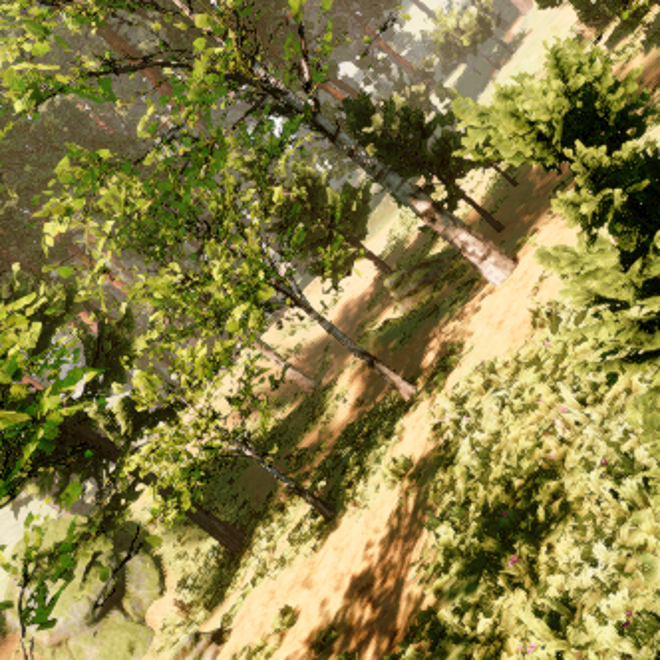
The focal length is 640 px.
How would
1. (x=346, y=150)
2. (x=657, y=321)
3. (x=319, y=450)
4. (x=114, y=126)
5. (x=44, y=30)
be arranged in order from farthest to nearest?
(x=114, y=126) → (x=319, y=450) → (x=346, y=150) → (x=44, y=30) → (x=657, y=321)

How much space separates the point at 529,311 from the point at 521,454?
3.45 metres

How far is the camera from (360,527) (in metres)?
12.7

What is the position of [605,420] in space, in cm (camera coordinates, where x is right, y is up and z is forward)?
(330, -107, 740)

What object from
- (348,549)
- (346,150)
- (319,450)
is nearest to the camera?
(348,549)

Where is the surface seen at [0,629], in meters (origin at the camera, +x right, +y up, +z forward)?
(-10.76, -9.85, 22.16)

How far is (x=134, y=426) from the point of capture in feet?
54.8

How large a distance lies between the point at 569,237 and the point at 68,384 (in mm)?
11041

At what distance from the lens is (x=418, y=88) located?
47.1 metres

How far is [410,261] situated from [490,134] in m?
26.5

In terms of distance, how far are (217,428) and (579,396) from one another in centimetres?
828

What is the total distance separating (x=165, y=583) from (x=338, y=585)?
11.5 metres

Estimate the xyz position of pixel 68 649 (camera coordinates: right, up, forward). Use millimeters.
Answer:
(-7739, -9536, 19976)

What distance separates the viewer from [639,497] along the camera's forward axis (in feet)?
19.1

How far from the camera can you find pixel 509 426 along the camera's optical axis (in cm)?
984

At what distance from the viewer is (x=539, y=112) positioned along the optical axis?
2.69m

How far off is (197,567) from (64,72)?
5891 cm

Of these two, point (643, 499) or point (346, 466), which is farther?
point (346, 466)

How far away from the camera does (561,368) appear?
953 cm

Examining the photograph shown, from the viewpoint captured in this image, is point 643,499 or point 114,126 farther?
point 114,126

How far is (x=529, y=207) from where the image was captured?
743 inches

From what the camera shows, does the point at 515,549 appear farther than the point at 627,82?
Yes

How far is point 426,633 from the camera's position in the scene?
794 centimetres
